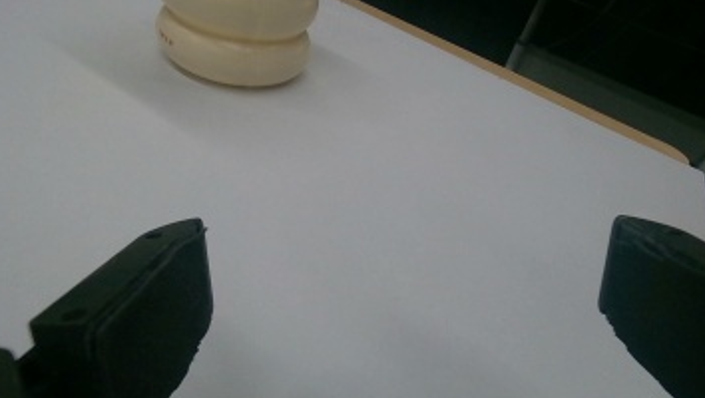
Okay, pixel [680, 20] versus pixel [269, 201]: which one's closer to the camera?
pixel [269, 201]
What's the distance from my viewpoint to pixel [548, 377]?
17.8 centimetres
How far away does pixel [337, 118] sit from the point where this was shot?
29.6 centimetres
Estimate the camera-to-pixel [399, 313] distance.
18.4 centimetres
